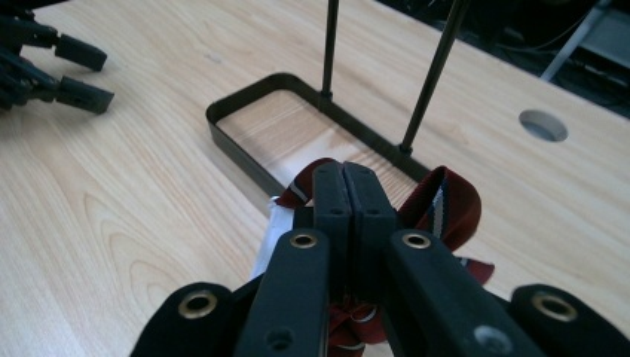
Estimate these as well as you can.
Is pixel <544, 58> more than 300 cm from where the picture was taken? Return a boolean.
False
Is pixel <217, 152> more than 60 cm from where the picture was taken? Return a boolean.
False
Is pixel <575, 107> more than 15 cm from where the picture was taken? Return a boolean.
True
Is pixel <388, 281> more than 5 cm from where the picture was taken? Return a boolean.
True
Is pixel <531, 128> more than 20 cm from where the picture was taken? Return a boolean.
True
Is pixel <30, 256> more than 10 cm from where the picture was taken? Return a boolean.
True
